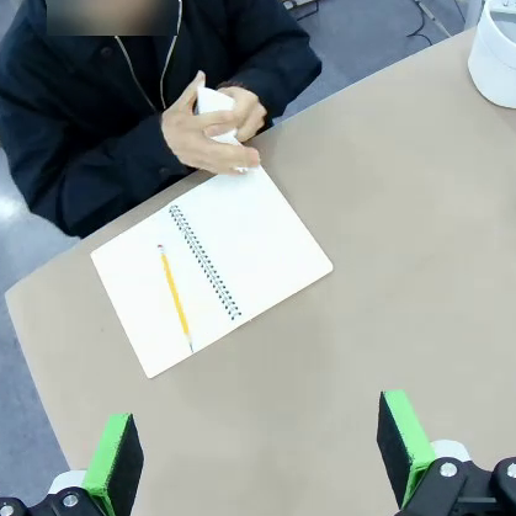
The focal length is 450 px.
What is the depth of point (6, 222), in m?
1.80
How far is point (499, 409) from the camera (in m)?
0.47
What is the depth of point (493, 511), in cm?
7.7
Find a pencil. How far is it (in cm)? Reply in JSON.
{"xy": [170, 278], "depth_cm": 60.3}
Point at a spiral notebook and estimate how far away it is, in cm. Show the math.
Position in the image: (238, 249)
Edges: (119, 317), (293, 211)
Apparent size = √((293 − 119)² + (317 − 211)²) = 204 px
Physical size ≈ 27.9 cm
Depth = focal length × physical size / apparent size = 450 × 27.9 / 204 = 61.5 cm
